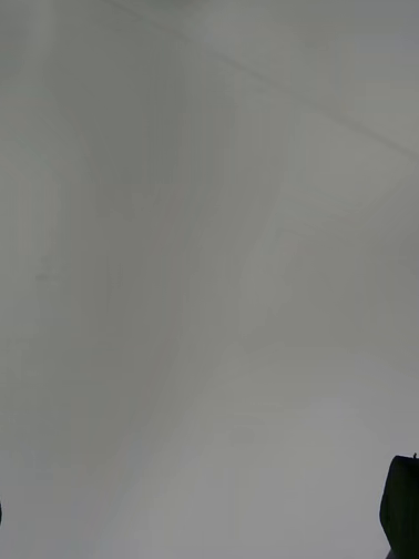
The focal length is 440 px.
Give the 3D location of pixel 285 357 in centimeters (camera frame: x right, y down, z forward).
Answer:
(4.9, 5.0, 28.5)

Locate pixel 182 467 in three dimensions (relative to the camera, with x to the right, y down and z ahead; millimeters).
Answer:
(-18, 123, 291)

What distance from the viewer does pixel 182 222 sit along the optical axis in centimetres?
26.6

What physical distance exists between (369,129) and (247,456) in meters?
0.224

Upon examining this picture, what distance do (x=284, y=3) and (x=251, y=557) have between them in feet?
1.178

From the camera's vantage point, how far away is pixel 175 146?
25.8 cm

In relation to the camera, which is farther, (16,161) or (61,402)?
(61,402)

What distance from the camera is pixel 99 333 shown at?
27.2 cm

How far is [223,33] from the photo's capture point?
0.250m

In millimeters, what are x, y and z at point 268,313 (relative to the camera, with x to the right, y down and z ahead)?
(37, 21, 280)

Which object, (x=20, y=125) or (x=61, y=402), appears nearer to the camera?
(x=20, y=125)

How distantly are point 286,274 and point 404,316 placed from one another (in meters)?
0.083

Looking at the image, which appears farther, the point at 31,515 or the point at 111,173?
the point at 31,515

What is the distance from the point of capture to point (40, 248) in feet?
0.857

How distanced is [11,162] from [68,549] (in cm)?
25.5

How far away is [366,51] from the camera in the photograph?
0.259m

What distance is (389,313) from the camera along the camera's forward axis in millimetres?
287

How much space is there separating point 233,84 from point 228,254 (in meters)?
0.103

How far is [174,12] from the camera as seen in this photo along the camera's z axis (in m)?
0.246

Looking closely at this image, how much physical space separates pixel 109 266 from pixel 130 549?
19.2cm

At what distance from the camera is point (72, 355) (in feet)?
0.897
